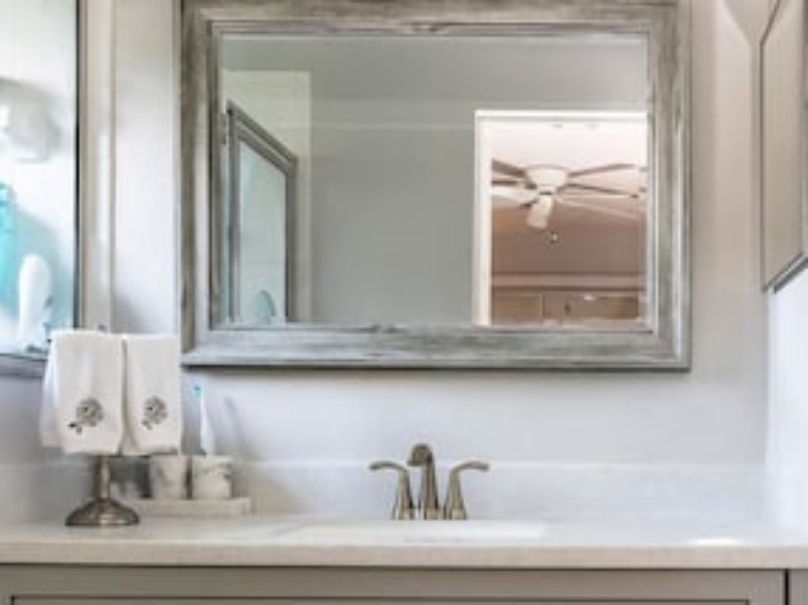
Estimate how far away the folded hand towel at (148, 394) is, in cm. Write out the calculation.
Opposite edges: (152, 334), (153, 454)
Real span ≈ 22.4 cm
Apparent span = √((153 − 152)² + (454 − 334)²) = 120 px
Focal length ≈ 1120 px
Distance = focal length × real span ÷ apparent span = 1120 × 22.4 ÷ 120 = 209.1 cm
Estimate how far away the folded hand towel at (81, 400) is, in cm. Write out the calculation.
Opposite edges: (81, 329), (81, 455)
Real span ≈ 22.8 cm
Apparent span = 455 − 329 = 126 px
Distance = focal length × real span ÷ apparent span = 1120 × 22.8 ÷ 126 = 202.7 cm
